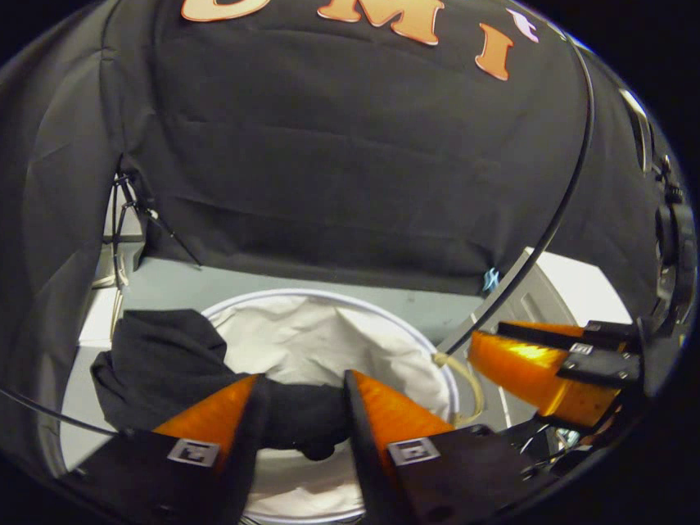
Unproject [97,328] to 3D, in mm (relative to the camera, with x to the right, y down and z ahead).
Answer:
(-777, 247, 517)

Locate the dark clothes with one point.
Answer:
(165, 366)

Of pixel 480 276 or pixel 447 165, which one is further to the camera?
pixel 480 276

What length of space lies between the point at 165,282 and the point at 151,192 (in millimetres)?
383

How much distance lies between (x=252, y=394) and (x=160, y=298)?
2.837ft

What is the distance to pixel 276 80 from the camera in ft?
1.780

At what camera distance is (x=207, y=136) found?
24.80 inches

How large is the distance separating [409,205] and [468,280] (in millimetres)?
568

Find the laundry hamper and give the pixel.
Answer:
(321, 350)

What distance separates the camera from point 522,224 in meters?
0.842

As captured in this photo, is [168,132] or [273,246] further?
[273,246]

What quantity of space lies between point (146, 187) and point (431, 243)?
1071mm

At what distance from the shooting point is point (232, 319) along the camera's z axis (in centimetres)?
32.3

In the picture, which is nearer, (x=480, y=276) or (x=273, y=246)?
(x=273, y=246)

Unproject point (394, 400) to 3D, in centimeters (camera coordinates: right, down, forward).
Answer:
(2.6, 8.0, 11.8)

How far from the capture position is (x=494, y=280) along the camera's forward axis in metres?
1.123

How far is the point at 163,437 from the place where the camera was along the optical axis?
0.190 ft

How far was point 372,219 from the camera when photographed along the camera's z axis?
0.920 meters

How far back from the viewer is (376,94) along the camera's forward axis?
0.609 metres
